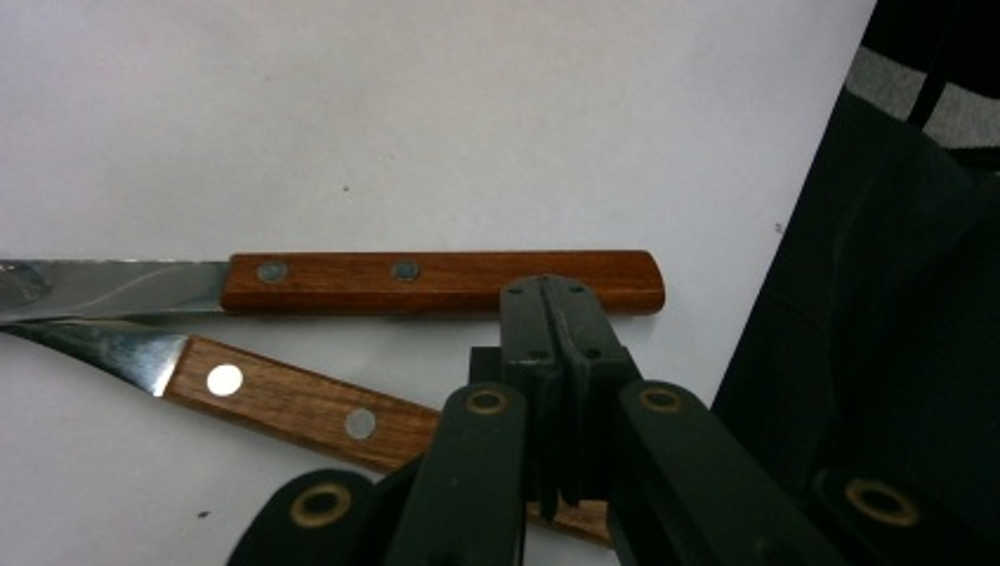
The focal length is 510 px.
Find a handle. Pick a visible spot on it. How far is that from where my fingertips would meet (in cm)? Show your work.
Where the fingertips would meet: pixel (543, 317), depth ≈ 11.4 cm
Handle: pixel (310, 284), depth ≈ 10.7 cm
Ahead = object depth − fingertip depth = 10.7 − 11.4 = -0.7 cm
Right of the fingertips ≈ -4.9 cm
Down from the fingertips ≈ -0.7 cm
Straight-line distance = √(ahead² + right² + down²) = √((-0.7)² + (-4.9)² + (-0.7)²) = 5.0 cm
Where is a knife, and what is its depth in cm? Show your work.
Pixel: (449, 281)
Opposite edges: (331, 252), (332, 311)
Size in pixels = √((332 − 331)² + (311 − 252)²) = 59 px
Real size ≈ 1.3 cm
Depth = focal length × real size / size in pixels = 510 × 1.3 / 59 = 11.2 cm
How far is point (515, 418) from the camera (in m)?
0.064
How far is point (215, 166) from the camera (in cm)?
12.7
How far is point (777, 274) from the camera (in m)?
0.144
